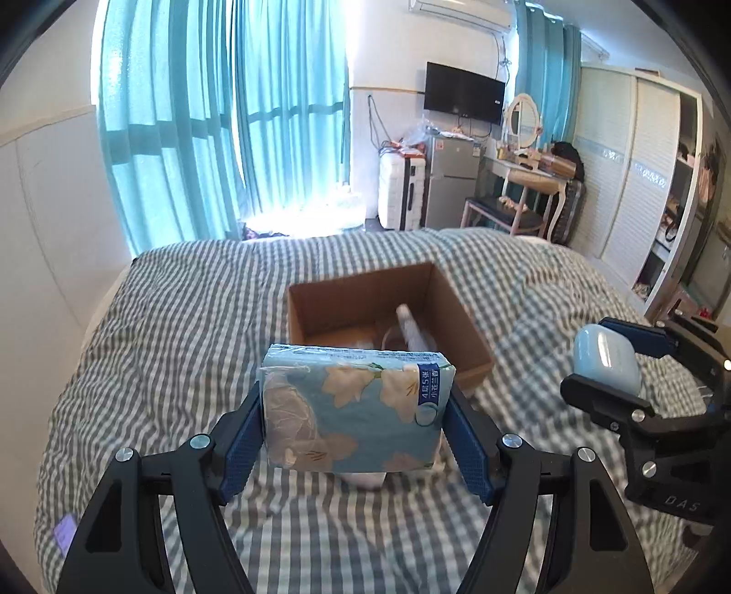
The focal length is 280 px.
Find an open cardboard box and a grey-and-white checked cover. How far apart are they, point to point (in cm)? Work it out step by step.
Open cardboard box: pixel (475, 338), depth ≈ 32.0 cm
Grey-and-white checked cover: pixel (183, 320), depth ≈ 43.4 cm
Difference in the image plane ≈ 45.2 cm
Depth difference = 43.4 − 32.0 = 11.4 cm
Total distance = √(difference in the image plane² + depth difference²) = √(45.2² + 11.4²) = 46.6 cm
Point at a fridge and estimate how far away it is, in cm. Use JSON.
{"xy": [450, 188], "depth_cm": 188.3}
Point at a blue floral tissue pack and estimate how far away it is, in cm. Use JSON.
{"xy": [357, 407], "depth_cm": 9.6}
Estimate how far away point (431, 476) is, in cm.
28.6
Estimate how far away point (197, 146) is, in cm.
119.3
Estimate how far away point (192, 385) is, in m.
0.353
